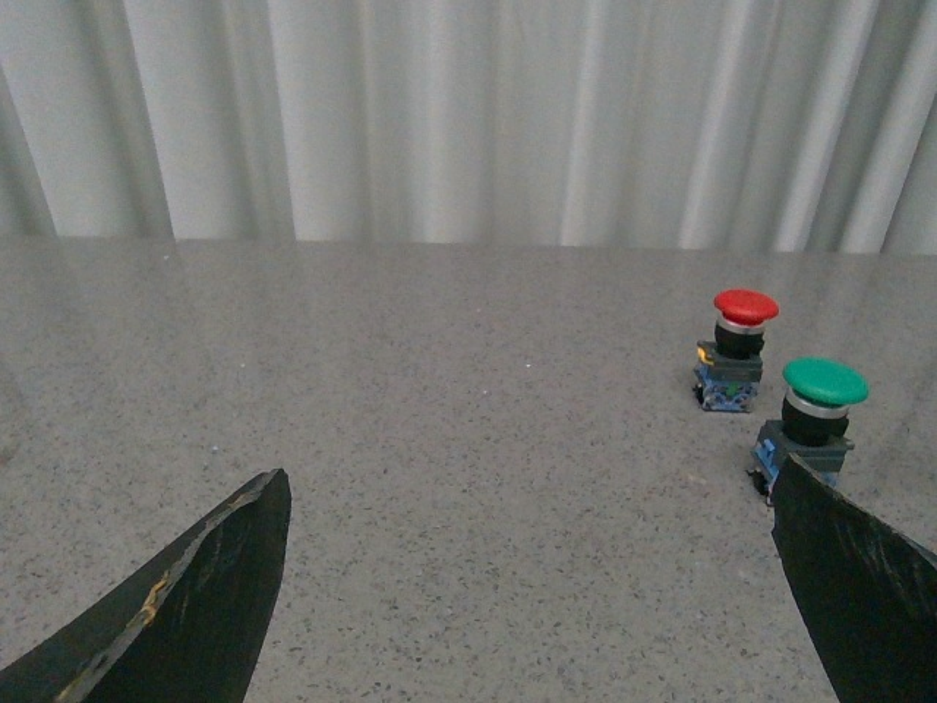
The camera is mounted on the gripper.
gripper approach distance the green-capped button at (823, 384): 0.161 metres
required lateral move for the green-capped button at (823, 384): right
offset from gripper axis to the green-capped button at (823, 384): 0.165 metres to the right and 0.082 metres down
